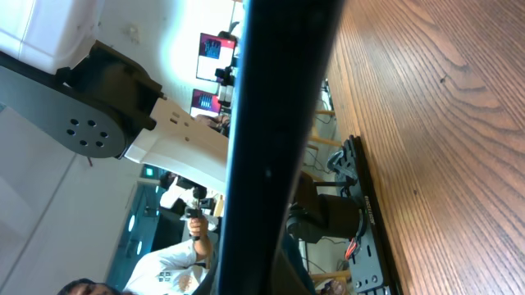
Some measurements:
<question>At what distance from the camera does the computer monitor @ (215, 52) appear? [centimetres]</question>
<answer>roughly 317.3 cm</answer>
